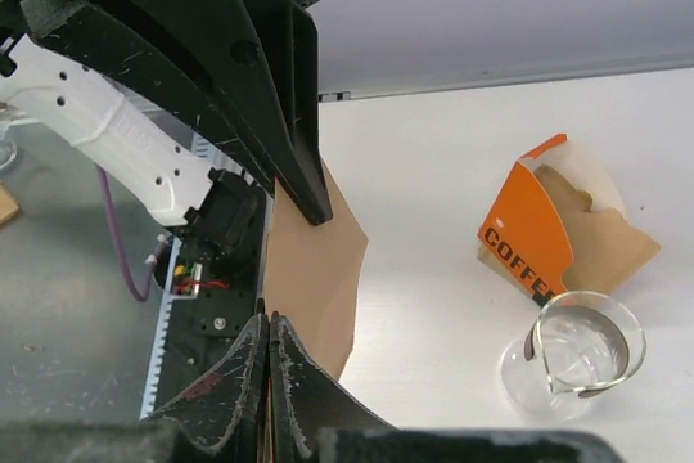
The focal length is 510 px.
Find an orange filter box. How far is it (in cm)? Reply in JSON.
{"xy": [558, 234], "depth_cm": 43.3}
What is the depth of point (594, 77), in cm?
62.2
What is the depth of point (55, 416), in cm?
57.7
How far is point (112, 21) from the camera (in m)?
0.125
